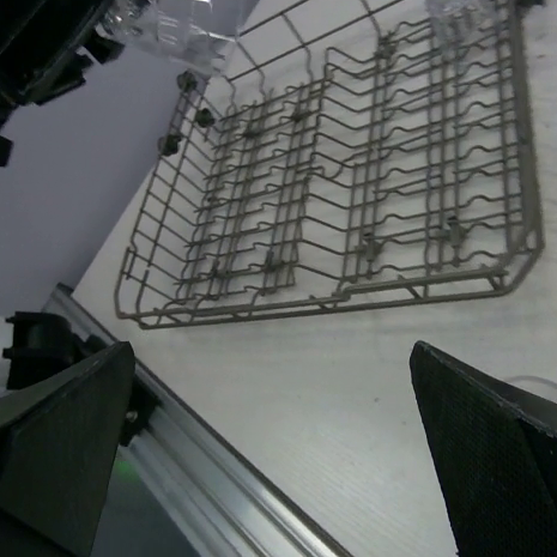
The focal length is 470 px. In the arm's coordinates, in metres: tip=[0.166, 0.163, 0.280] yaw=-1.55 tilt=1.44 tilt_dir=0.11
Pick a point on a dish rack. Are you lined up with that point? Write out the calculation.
Dish rack: at (352, 173)
Where the gripper would land if lowered straight down: (486, 455)
Offset right in the picture ~ -0.077 m
Offset up in the picture ~ 0.314 m
Picture right, in the arm's axes = (cos(yaw), sin(yaw)) = (cos(-1.55), sin(-1.55)) = (0.021, -1.000)
Picture up, in the arm's axes = (-sin(yaw), cos(yaw)) = (1.000, 0.021)
Move = offset right * picture right + offset up * picture up = -0.077 * (0.021, -1.000) + 0.314 * (1.000, 0.021) = (0.312, 0.084) m
New position = tip + move = (0.166, 0.163) + (0.312, 0.084) = (0.478, 0.247) m
Length of the move = sqrt(0.312**2 + 0.084**2) = 0.323 m
Lined up (within 0.02 m)? 0.323 >= 0.02, so no
